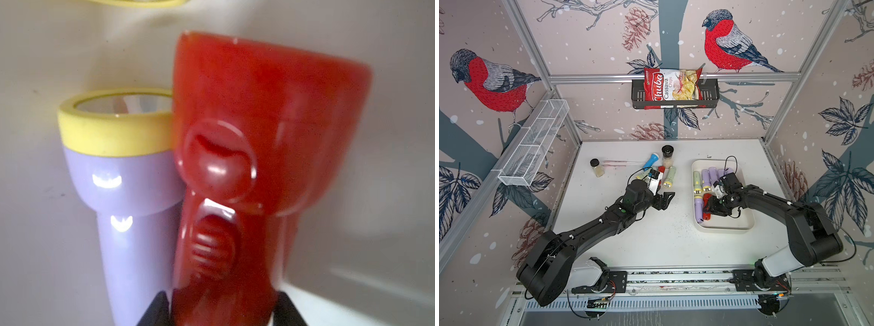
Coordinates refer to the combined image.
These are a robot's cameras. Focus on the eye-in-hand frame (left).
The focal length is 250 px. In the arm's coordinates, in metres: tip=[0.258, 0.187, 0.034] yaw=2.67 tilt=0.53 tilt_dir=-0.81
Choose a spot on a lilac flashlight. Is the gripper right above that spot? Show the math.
Lilac flashlight: at (131, 187)
Spot straight below the gripper: (221, 305)
Offset right in the image ~ -0.023 m
Offset up in the image ~ 0.045 m
Image right, in the arm's axes = (cos(yaw), sin(yaw)) = (cos(2.67), sin(2.67)) = (-0.891, 0.454)
Image up, in the arm's axes = (-sin(yaw), cos(yaw)) = (-0.454, -0.891)
Move = offset right * image right + offset up * image up = -0.023 * (-0.891, 0.454) + 0.045 * (-0.454, -0.891) = (0.000, -0.051) m
Target = tip + move = (0.258, 0.187) + (0.000, -0.051) = (0.258, 0.136) m
Distance to move = sqrt(0.000**2 + (-0.051)**2) = 0.051 m
Lined up (within 0.02 m)? 0.051 >= 0.02, so no
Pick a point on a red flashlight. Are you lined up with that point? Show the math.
Red flashlight: at (257, 125)
Spot straight below the gripper: (221, 305)
Offset right in the image ~ 0.016 m
Offset up in the image ~ 0.067 m
Image right, in the arm's axes = (cos(yaw), sin(yaw)) = (cos(2.67), sin(2.67)) = (-0.891, 0.454)
Image up, in the arm's axes = (-sin(yaw), cos(yaw)) = (-0.454, -0.891)
Move = offset right * image right + offset up * image up = 0.016 * (-0.891, 0.454) + 0.067 * (-0.454, -0.891) = (-0.045, -0.052) m
Target = tip + move = (0.258, 0.187) + (-0.045, -0.052) = (0.213, 0.135) m
Distance to move = sqrt((-0.045)**2 + (-0.052)**2) = 0.069 m
Lined up (within 0.02 m)? 0.069 >= 0.02, so no
